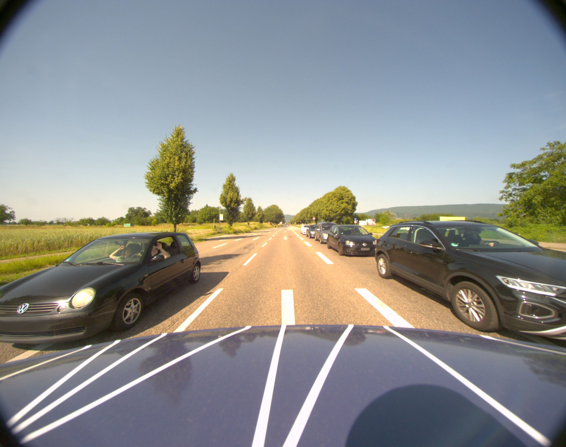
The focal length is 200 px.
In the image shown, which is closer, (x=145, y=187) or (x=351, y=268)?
(x=351, y=268)

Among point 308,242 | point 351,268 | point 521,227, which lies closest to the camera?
point 351,268

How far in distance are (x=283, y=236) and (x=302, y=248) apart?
1259 centimetres

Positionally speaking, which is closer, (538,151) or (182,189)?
(182,189)

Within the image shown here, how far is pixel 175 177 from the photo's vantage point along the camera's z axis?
17.3m

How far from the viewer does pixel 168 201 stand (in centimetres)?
1841

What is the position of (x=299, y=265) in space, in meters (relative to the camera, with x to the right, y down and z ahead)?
(0.61, 1.58, 7.96)

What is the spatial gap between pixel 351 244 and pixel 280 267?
345cm

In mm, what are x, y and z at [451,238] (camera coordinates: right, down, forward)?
(3182, 237, 3781)

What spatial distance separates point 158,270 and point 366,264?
6.93m

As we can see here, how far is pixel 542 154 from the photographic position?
22134mm

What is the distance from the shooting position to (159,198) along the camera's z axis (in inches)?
704

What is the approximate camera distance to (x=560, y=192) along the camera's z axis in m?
20.1

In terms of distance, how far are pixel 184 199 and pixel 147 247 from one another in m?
16.6

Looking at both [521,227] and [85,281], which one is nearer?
[85,281]

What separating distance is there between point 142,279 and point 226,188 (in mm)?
36572

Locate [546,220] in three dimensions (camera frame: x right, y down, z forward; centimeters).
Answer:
(2736, -52, 2073)

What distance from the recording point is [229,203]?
37.3 meters

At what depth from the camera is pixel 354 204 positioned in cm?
7928

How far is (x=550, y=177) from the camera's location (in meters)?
20.3

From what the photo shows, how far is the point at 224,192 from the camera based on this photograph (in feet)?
128

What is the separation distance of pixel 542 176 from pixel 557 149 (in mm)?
4972

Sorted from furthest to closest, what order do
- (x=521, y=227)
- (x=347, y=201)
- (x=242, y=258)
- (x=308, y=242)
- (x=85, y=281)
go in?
(x=347, y=201) → (x=521, y=227) → (x=308, y=242) → (x=242, y=258) → (x=85, y=281)
